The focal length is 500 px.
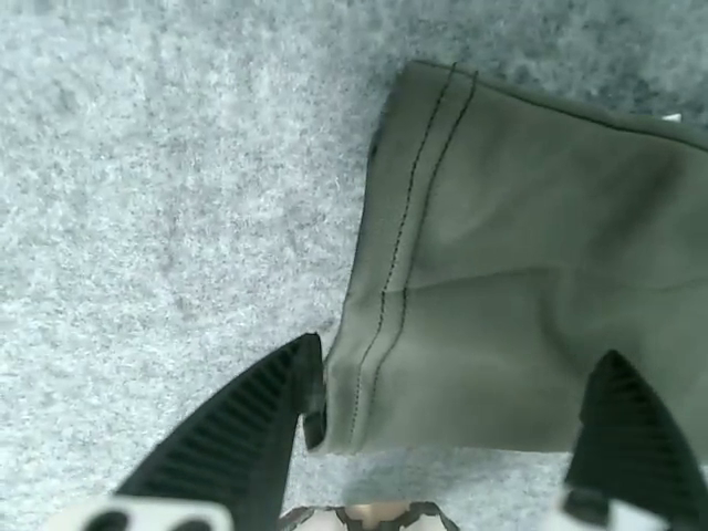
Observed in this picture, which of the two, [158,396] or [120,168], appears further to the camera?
[158,396]

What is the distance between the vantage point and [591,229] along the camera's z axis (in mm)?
153

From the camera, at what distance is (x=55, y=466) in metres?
0.23

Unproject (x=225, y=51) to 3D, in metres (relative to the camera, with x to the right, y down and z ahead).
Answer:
(-0.034, -0.057, 0.134)

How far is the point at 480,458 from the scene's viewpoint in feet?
0.78

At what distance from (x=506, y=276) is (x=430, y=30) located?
0.253 ft

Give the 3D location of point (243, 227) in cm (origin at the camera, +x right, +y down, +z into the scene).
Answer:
(-3.5, -1.3, 16.4)

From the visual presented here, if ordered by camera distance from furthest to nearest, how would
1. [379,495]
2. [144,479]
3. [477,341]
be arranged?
[379,495] > [477,341] > [144,479]

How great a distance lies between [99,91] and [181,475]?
107 mm

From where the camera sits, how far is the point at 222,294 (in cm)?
17.8

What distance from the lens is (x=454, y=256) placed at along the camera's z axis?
0.16 m

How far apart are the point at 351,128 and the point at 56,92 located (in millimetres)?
82

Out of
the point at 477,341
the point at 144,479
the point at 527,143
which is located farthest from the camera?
the point at 477,341

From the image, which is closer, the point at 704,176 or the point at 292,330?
the point at 704,176

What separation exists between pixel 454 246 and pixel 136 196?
100mm

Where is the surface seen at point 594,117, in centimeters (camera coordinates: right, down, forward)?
(7.0, -4.3, 14.4)

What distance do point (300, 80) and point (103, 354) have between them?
0.421 ft

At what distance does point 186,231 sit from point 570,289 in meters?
0.13

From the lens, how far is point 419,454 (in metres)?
0.23

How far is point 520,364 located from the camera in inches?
6.92

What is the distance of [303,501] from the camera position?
0.24 meters

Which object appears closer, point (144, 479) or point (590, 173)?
point (144, 479)

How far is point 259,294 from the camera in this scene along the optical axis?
0.18 meters
